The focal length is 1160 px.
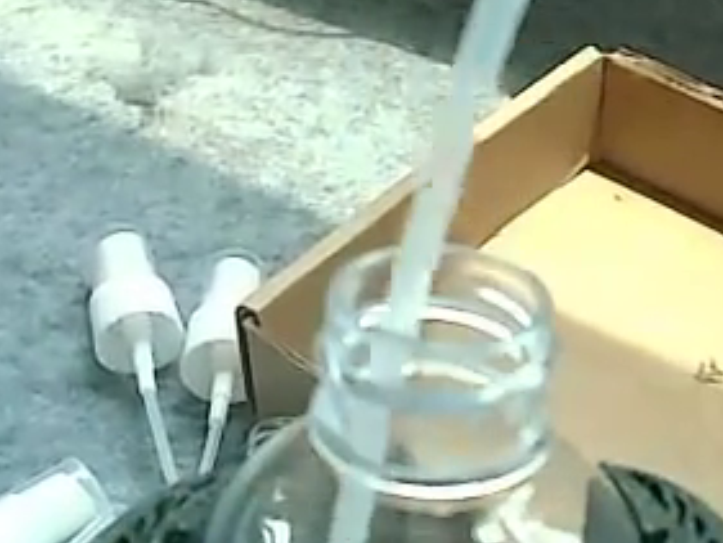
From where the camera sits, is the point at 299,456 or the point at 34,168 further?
the point at 34,168

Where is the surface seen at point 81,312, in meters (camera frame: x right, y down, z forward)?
(-0.078, 0.012, 0.333)

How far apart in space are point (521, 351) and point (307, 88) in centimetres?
31.0

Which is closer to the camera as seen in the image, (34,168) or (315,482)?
(315,482)

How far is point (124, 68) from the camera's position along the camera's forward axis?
0.419 m

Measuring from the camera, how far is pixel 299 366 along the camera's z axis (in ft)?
0.861

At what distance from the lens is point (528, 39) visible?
42.9cm

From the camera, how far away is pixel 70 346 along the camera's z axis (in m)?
0.324

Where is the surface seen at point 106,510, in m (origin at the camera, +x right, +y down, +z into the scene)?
(-0.058, 0.055, 0.273)

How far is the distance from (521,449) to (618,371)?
0.209 meters

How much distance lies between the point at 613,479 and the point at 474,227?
224mm

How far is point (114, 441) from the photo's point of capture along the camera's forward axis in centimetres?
30.0

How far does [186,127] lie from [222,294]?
100mm

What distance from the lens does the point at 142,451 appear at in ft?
0.976

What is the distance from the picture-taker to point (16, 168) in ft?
1.246

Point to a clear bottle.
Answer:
[428, 384]

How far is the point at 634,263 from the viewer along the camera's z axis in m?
0.339

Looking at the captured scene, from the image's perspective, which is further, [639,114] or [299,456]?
[639,114]
